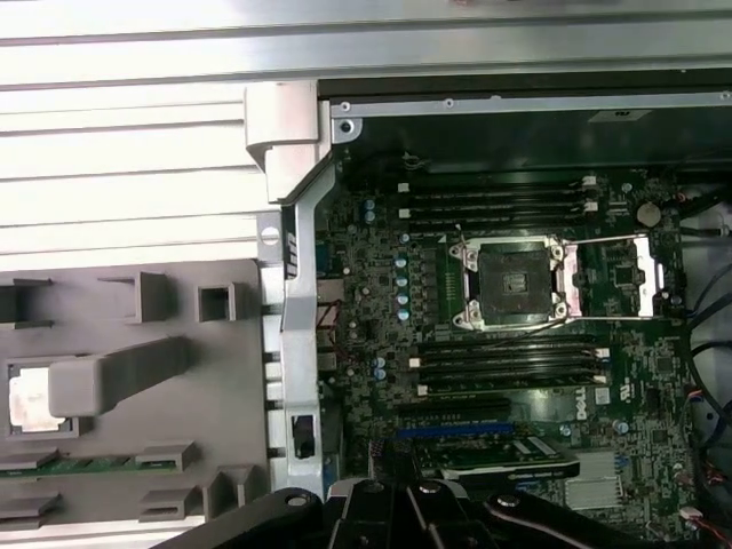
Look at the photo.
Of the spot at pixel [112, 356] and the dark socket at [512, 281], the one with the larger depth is the dark socket at [512, 281].
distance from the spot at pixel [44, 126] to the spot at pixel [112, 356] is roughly 25 cm
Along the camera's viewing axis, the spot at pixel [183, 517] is 35 cm out.
